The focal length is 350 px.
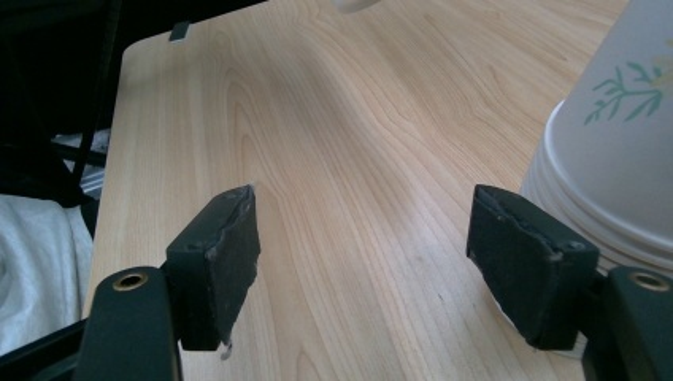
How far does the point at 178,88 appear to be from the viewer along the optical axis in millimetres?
364

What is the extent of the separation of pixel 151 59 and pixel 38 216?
0.721 ft

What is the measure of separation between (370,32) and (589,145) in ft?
1.063

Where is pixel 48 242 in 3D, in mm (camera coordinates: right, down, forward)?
(-228, 40, 272)

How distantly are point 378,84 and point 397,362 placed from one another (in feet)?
0.761

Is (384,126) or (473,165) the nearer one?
(473,165)

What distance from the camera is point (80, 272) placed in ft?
0.846

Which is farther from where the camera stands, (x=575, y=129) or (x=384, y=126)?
(x=384, y=126)

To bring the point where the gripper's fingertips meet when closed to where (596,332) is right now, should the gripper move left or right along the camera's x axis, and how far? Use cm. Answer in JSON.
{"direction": "right", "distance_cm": 4.1}

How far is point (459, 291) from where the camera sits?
189 mm

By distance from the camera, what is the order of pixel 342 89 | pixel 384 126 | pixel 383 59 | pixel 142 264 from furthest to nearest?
pixel 383 59, pixel 342 89, pixel 384 126, pixel 142 264

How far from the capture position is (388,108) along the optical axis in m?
0.292

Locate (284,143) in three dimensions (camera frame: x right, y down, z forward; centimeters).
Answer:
(-4.1, -3.9, 28.5)

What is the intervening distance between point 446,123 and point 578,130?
0.583 ft

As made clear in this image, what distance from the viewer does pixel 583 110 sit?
9.6cm

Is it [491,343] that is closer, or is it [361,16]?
[491,343]

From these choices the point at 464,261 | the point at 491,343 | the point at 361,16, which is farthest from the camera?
the point at 361,16

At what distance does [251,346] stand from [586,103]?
0.184 m

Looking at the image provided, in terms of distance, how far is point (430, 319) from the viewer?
0.182 m

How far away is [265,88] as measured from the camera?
0.339 m

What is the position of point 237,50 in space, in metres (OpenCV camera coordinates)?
(-0.112, -0.163, 0.395)

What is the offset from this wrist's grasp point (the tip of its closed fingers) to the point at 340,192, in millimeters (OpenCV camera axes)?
(-5, -7, 131)

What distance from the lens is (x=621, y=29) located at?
0.281 ft

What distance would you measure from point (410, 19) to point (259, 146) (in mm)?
230

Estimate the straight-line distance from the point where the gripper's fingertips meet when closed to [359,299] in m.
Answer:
0.097

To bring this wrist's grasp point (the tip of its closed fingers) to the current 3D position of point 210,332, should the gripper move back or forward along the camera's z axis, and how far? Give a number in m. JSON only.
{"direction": "back", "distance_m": 0.041}

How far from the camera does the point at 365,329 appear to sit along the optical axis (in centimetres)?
18.4
